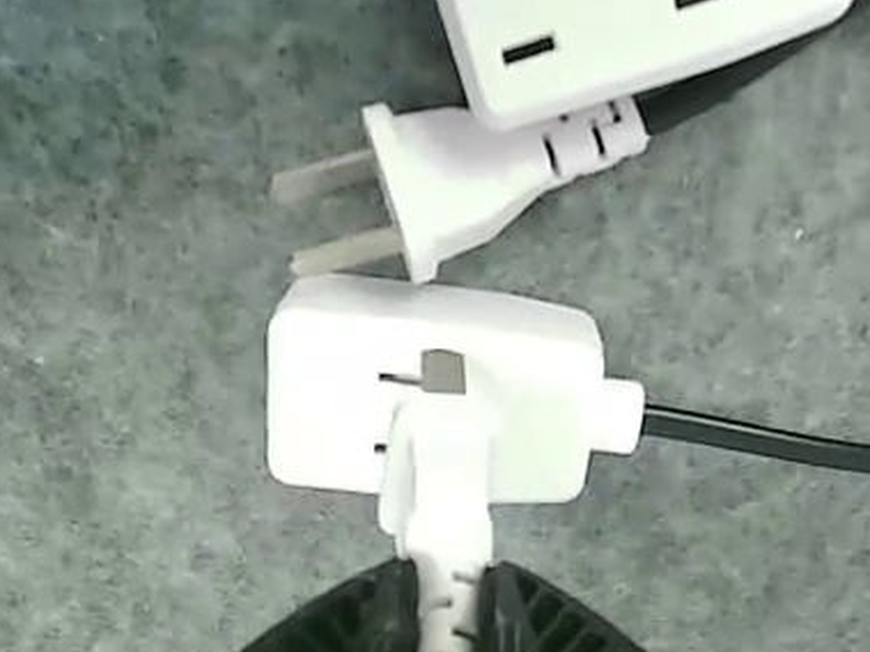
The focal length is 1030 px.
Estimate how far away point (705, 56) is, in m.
0.126
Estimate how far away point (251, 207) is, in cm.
15.9
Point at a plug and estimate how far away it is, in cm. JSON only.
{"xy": [460, 177], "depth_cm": 14.3}
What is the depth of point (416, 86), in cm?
15.0
